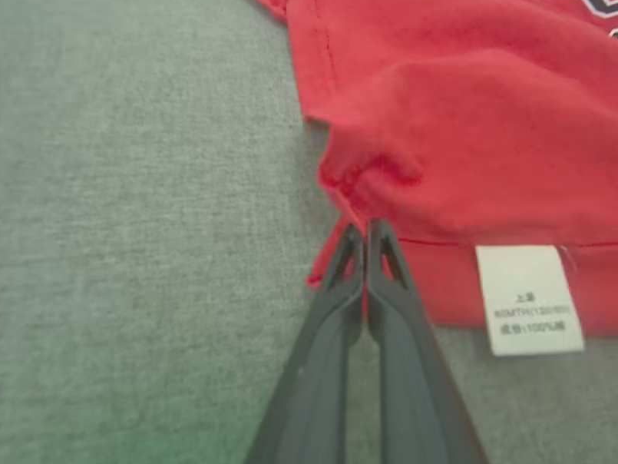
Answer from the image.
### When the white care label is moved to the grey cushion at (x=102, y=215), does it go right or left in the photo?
left

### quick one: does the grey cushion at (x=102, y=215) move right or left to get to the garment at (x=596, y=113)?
right

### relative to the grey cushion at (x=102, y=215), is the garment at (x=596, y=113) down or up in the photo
up

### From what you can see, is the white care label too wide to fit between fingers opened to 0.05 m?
no

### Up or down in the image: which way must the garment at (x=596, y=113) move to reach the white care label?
down

